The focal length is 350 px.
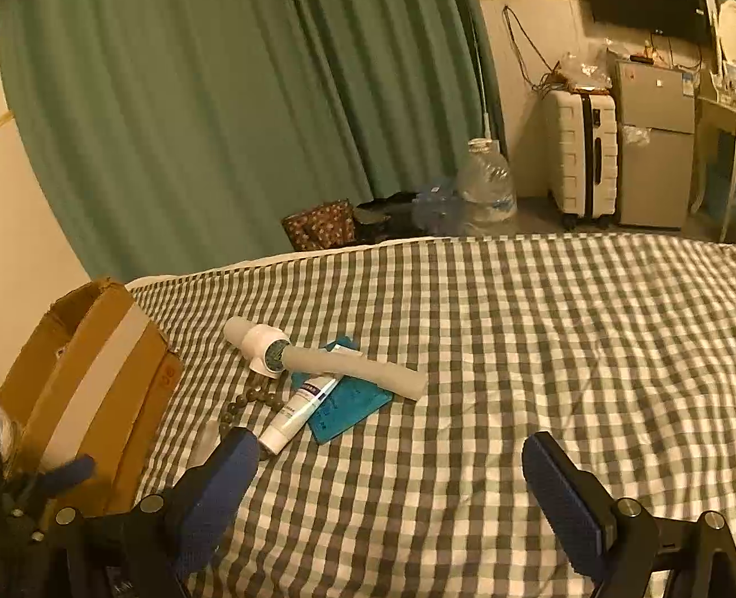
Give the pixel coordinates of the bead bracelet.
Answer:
[250, 395]

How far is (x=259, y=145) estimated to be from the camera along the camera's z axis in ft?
3.999

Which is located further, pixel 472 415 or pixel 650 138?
pixel 650 138

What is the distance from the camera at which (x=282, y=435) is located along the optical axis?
23.7cm

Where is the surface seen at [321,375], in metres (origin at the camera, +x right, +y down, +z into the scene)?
(-0.037, 0.059, 0.268)

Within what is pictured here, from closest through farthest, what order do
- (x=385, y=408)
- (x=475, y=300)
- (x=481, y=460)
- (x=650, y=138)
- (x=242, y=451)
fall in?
(x=242, y=451), (x=481, y=460), (x=385, y=408), (x=475, y=300), (x=650, y=138)

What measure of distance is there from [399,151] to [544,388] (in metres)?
1.768

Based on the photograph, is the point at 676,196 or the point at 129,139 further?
the point at 676,196

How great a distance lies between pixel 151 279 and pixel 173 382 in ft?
1.036

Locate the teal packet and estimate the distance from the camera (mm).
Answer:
[353,405], 248 mm

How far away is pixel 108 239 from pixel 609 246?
3.288 feet

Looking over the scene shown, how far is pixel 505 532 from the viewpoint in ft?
0.491

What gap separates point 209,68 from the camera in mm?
915

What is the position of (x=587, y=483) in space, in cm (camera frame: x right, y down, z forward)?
(5.5, 4.6, 6.6)

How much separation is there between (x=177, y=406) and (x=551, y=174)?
163.4 cm

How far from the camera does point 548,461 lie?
0.260 ft

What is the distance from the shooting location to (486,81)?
1.359 metres

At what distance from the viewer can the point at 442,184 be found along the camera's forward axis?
1467 mm

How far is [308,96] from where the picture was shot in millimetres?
1504
